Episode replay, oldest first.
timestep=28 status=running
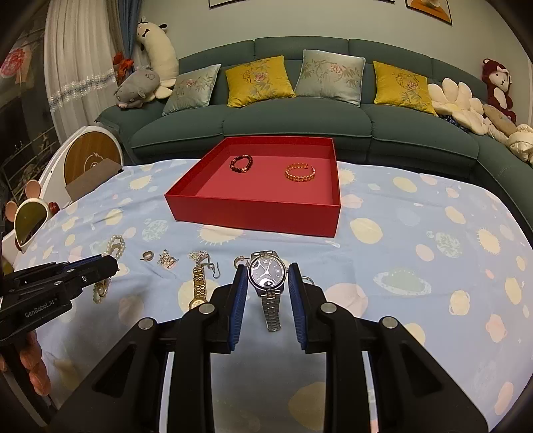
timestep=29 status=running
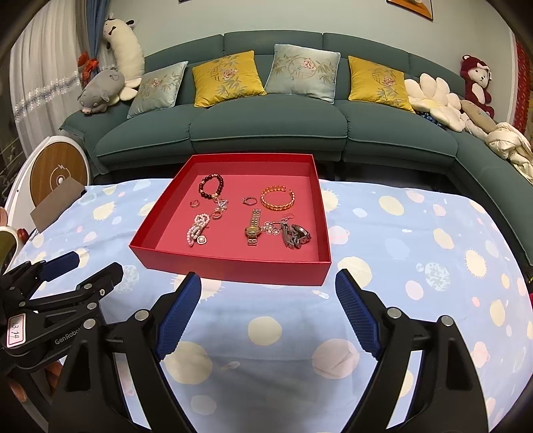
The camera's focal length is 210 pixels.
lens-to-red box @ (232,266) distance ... 0.208 metres
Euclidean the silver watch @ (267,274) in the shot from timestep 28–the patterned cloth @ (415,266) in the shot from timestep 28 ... 0.195 metres
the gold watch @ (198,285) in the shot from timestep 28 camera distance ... 0.209 metres
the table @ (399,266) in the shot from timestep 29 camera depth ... 0.231 metres
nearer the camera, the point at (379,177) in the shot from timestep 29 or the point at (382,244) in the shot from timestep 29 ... the point at (382,244) in the shot from timestep 29
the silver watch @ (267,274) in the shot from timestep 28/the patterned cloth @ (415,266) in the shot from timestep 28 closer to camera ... the silver watch
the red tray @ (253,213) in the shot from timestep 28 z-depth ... 0.250 metres
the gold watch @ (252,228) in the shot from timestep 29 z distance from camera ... 0.287 metres
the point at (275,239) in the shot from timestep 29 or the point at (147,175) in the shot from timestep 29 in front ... the point at (275,239) in the shot from timestep 29
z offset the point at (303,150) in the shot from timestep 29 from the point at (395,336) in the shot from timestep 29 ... 0.806 metres
